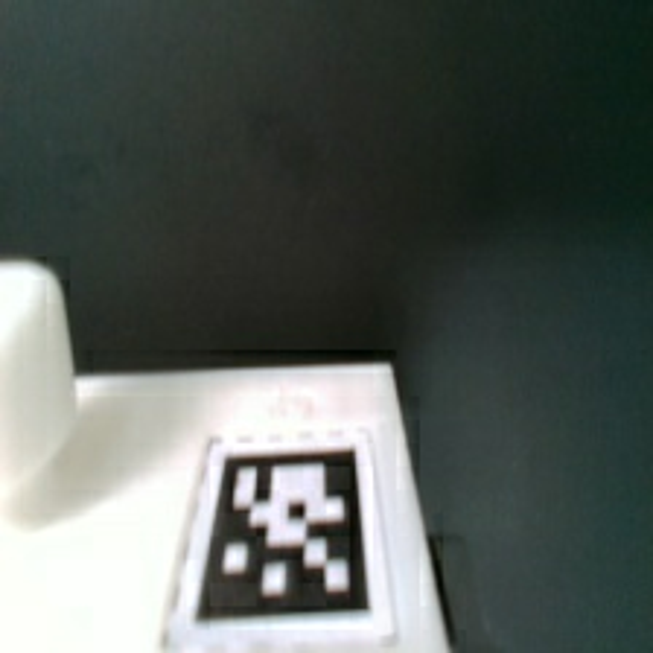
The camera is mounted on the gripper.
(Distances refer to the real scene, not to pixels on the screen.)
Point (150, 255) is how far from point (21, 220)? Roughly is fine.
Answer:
distance from point (21, 220) to point (150, 255) is roughly 1 inch
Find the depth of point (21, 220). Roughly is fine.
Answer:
The photo places point (21, 220) at a depth of 4 inches.
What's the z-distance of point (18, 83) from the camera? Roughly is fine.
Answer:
The camera depth at point (18, 83) is 4 inches.
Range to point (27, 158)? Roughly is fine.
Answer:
The distance from the camera to point (27, 158) is 4 inches.
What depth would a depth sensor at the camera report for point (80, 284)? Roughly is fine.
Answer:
From the lens, point (80, 284) is about 4 inches away.
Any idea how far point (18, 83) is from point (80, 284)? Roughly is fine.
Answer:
The distance of point (18, 83) from point (80, 284) is about 1 inch.
